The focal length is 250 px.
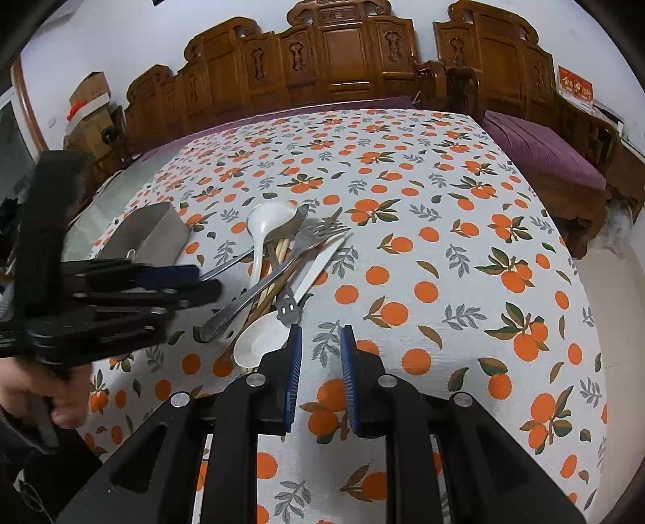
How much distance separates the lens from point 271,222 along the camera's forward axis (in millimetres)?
243

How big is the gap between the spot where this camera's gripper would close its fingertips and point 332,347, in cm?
5.6

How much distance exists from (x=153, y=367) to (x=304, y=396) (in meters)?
0.155

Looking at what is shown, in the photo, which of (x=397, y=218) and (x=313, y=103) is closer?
(x=397, y=218)

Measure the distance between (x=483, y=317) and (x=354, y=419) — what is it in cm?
15.9

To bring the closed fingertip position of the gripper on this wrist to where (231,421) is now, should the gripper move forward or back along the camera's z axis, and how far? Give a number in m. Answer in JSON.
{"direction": "back", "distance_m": 0.072}

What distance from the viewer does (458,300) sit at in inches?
7.21

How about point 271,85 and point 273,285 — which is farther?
point 271,85

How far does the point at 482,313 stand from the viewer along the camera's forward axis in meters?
0.171

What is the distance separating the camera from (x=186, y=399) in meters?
0.064

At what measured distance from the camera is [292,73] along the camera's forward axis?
3.174 feet

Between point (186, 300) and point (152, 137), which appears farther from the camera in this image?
point (152, 137)

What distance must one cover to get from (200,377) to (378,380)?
168mm

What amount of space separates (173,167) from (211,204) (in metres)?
0.347

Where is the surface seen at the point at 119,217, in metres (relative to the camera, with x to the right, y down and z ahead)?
(-0.485, -0.132, 0.440)

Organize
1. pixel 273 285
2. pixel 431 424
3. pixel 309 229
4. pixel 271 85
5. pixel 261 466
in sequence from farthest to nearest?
pixel 271 85 > pixel 309 229 > pixel 273 285 > pixel 261 466 > pixel 431 424

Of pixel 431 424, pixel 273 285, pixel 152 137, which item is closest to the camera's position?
pixel 431 424

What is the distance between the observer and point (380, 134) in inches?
16.26

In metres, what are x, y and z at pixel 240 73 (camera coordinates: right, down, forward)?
(-0.447, -1.111, 1.001)

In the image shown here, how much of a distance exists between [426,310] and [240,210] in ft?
0.863

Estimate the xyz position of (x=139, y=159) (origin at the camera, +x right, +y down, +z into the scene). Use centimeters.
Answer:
(-133.4, -83.0, 131.9)

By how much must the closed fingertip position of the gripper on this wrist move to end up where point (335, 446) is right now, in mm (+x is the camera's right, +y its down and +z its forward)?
(8, 78, 5)

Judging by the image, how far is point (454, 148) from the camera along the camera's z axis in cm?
34.7

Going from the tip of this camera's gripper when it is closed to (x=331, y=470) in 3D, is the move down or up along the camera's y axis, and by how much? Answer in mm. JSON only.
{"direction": "down", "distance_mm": 92}

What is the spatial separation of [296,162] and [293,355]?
35.7 centimetres

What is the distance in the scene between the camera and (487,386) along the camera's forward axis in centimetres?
13.5

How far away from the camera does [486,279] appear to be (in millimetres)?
189
